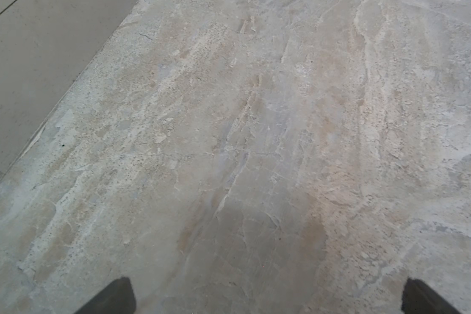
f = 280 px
Determine if the end effector, advanced 2.6 inches along its pointing direction, would still be short of the marble at pixel [334, 122]. Yes.
Should the end effector go left or right so it's aligned with the marble at pixel [334, 122]? Right.
